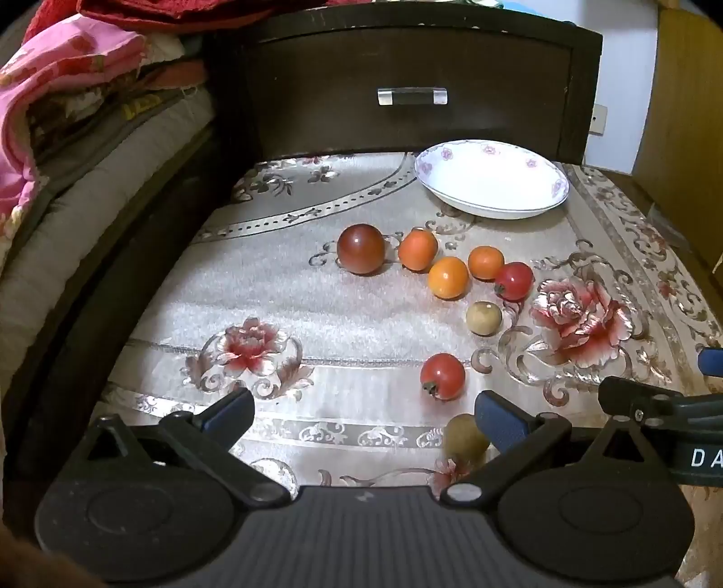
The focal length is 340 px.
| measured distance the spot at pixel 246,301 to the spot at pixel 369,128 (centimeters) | 30 |
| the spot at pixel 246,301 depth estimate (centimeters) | 27 |
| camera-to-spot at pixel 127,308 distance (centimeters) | 25 |
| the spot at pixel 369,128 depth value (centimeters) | 41 |
